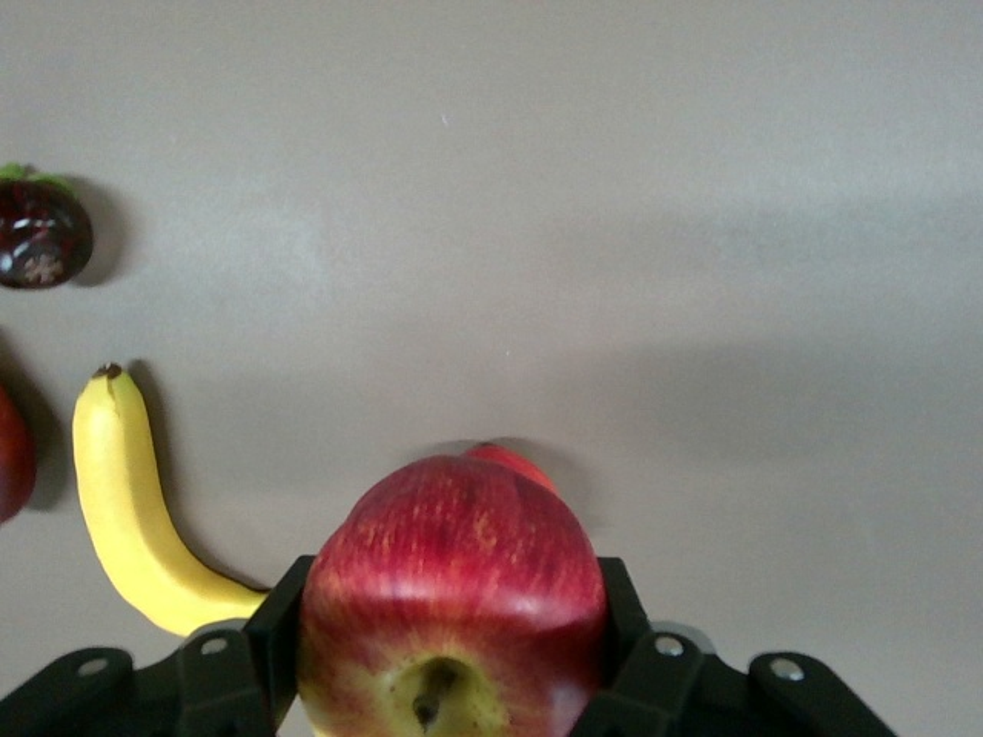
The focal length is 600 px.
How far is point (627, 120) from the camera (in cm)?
32.6
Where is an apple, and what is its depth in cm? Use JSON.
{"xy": [455, 602], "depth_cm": 11.2}
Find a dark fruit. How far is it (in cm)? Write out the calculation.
Position in the image: (46, 226)
Opposite edges: (46, 177), (46, 286)
Size in the image = 286 - 177 = 109 px
Physical size ≈ 5.8 cm
Depth = focal length * physical size / size in the image = 600 * 5.8 / 109 = 31.9 cm
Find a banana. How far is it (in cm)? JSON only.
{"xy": [145, 556], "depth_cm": 35.8}
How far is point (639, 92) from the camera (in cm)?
32.2
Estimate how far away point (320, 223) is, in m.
0.344
